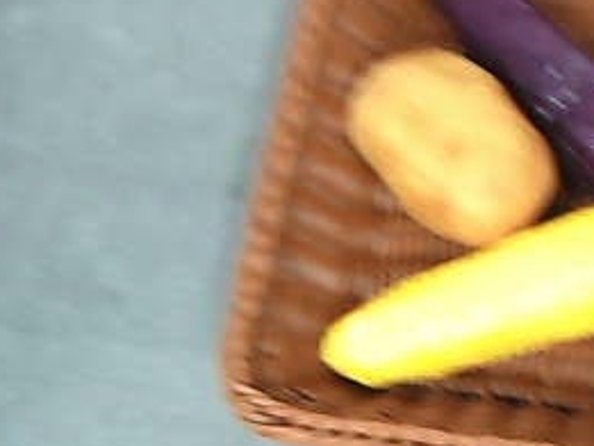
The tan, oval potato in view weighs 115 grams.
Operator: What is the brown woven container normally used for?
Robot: It is normally used for holding or carrying things such as produce.
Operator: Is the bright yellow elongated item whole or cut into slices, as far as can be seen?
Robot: The visible part of it is whole and unsliced.
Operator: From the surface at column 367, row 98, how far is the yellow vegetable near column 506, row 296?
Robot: 4 inches
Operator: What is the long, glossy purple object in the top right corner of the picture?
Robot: An eggplant
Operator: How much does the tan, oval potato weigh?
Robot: The potato weighs 115 grams.
